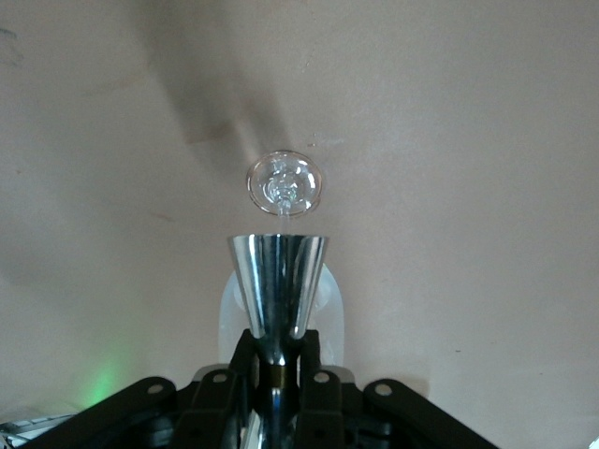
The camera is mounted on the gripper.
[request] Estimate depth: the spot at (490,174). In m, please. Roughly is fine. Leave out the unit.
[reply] 0.34
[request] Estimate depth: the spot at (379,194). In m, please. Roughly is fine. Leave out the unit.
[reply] 0.35
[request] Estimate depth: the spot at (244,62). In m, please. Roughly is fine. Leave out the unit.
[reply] 0.27
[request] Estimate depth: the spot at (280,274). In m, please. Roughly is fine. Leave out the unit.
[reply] 0.13
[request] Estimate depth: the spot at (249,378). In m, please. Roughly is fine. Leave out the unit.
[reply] 0.13
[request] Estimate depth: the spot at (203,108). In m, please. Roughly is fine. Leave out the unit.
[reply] 0.29
